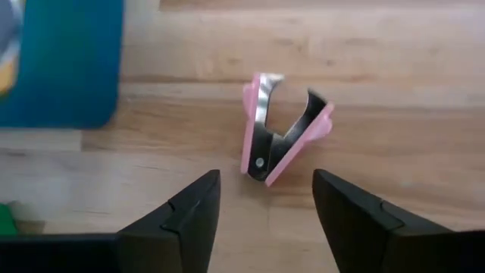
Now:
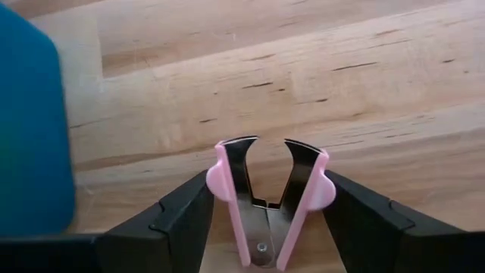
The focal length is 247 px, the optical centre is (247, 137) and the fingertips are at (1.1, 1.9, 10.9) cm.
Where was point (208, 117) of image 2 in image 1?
[236, 59]
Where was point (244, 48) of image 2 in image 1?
[275, 11]
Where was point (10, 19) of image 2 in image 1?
out of view
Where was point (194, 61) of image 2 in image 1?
[233, 13]
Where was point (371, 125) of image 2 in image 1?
[364, 88]
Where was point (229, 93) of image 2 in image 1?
[256, 43]
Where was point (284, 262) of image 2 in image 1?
[272, 179]
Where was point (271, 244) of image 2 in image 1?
[267, 162]
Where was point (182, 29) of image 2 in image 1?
out of view
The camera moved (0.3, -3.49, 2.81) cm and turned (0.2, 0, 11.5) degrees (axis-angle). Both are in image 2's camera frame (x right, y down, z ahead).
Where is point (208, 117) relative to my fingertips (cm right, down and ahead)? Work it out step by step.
In image 1: (236, 59)
Lens distortion: small
With the camera's turn undone = (236, 59) rotated by (-0.2, 0, -11.5) degrees = (221, 64)
Shift in y = 64 − 117 = -53 px
Pixels from centre = 64 − 137 = -73 px
Depth = (focal length × move down − pixels from centre × move ahead) / shift = (247 × (-3.49) − (-73) × 2.81) / (-53) = (-862.03 − (-205.13)) / (-53) = -656.9 / (-53) = 12.4 cm
Right of the camera = (x − centre x) × depth / focal length = (208 − 247) × 12.4 / 247 = -2.0 cm
Down from the camera = (y − centre y) × depth / focal length = (117 − 137) × 12.4 / 247 = -1.0 cm
Offset = (right, down, depth) − fingertips = (-2.0, -1.0, 12.4) − (1.1, 1.9, 10.9) = (-3.1, -2.9, 1.5) cm
Between the fingers? no
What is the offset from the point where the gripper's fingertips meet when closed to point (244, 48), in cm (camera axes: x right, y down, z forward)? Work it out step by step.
In image 1: (275, 11)
Lens distortion: small
With the camera's turn undone = (275, 11) rotated by (-0.2, 0, -11.5) degrees = (249, 9)
Shift in y = 9 − 48 = -39 px
Pixels from centre = 9 − 137 = -128 px
Depth = (focal length × move down − pixels from centre × move ahead) / shift = (247 × (-3.49) − (-128) × 2.81) / (-39) = (-862.03 − (-359.68)) / (-39) = -502.35 / (-39) = 12.9 cm
Right of the camera = (x − centre x) × depth / focal length = (244 − 247) × 12.9 / 247 = -0.2 cm
Down from the camera = (y − centre y) × depth / focal length = (48 − 137) × 12.9 / 247 = -4.6 cm
Offset = (right, down, depth) − fingertips = (-0.2, -4.6, 12.9) − (1.1, 1.9, 10.9) = (-1.3, -6.5, 2.0) cm
Between the fingers? no
